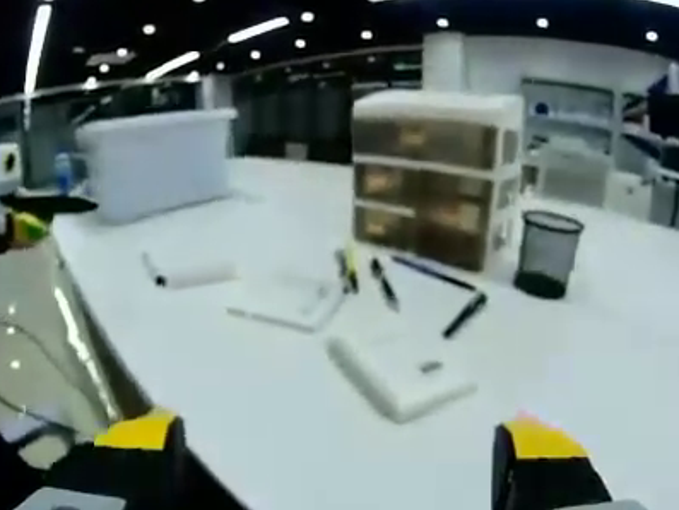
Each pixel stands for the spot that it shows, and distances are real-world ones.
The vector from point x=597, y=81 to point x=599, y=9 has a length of 1136 millimeters.
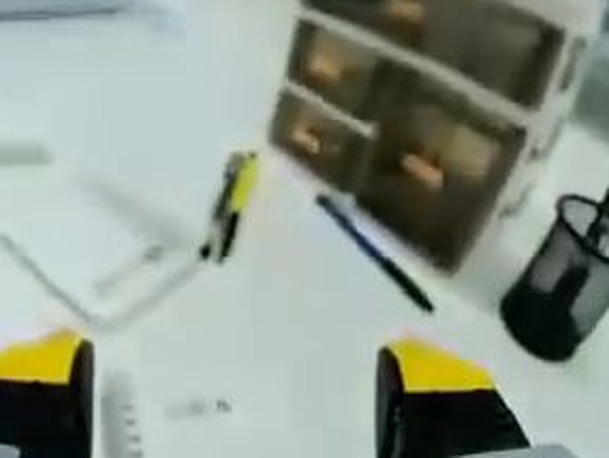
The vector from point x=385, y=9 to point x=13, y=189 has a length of 318 millimeters.
